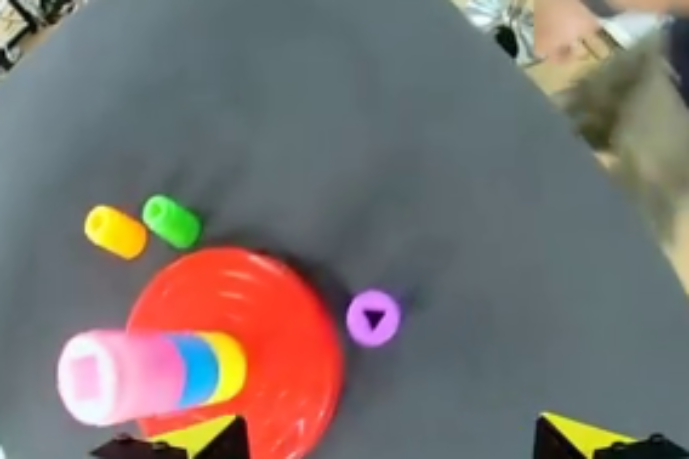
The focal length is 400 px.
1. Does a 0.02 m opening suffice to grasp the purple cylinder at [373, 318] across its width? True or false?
false
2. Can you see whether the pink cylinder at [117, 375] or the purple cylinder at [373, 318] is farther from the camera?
Comparing the pink cylinder at [117, 375] with the purple cylinder at [373, 318], the object at greater depth is the purple cylinder.
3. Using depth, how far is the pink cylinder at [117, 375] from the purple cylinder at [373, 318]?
The Euclidean distance from the pink cylinder at [117, 375] to the purple cylinder at [373, 318] measures 0.156 m.
